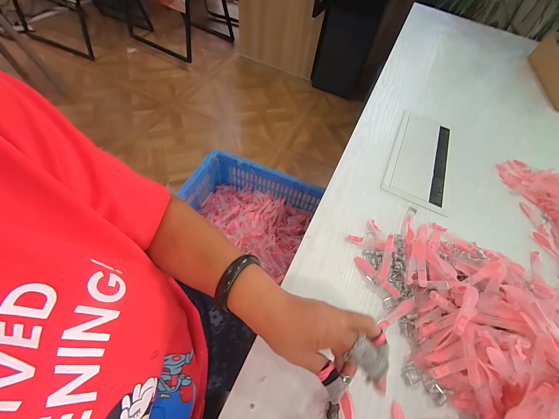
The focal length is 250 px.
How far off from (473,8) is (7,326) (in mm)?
1978

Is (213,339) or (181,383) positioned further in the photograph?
(213,339)

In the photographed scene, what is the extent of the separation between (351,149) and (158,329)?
1.558ft

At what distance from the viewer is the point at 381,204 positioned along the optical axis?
18.29 inches

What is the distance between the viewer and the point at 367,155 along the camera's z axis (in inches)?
20.95

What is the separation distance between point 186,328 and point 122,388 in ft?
0.48

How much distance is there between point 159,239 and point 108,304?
0.10 meters

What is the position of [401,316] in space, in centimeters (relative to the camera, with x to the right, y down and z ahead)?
(16.6, 14.6, 33.6)

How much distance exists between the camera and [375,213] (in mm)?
450

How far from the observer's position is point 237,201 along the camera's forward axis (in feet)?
3.26

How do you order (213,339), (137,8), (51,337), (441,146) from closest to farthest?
1. (51,337)
2. (213,339)
3. (441,146)
4. (137,8)

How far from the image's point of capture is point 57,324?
0.564ft

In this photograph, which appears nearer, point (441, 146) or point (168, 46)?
point (441, 146)

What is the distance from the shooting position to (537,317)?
30.8 centimetres

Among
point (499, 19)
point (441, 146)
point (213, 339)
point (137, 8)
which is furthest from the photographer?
point (137, 8)

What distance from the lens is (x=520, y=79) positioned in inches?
34.06

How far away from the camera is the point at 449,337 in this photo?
1.021 ft

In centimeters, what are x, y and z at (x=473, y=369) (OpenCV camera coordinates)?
(21.8, 18.0, 27.7)

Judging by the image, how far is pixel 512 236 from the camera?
1.524ft

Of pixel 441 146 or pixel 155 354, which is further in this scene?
pixel 441 146

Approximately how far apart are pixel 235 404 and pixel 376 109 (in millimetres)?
669

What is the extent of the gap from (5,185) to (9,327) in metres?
0.09

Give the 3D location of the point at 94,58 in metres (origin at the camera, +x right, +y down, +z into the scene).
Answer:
(-1.414, -1.155, 1.883)
